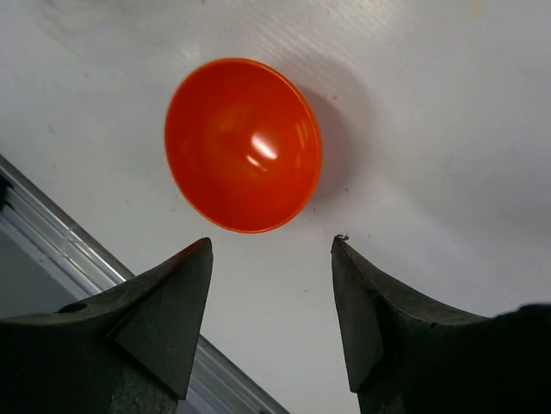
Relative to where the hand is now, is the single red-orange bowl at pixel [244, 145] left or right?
Left, no doubt.
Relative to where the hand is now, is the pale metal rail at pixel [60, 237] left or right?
Left, no doubt.
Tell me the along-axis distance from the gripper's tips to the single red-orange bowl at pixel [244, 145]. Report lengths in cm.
11.9 centimeters from the fingertips.
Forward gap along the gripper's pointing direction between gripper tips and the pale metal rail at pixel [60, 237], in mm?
Looks like 147 millimeters.
